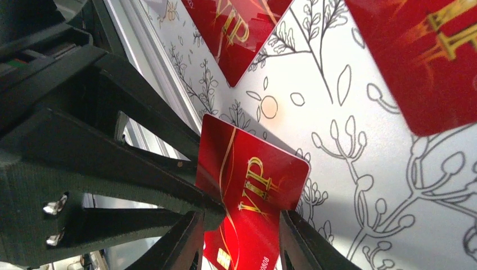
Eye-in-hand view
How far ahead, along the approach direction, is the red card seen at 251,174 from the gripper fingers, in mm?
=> 14 mm
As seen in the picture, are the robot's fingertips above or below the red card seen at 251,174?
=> below
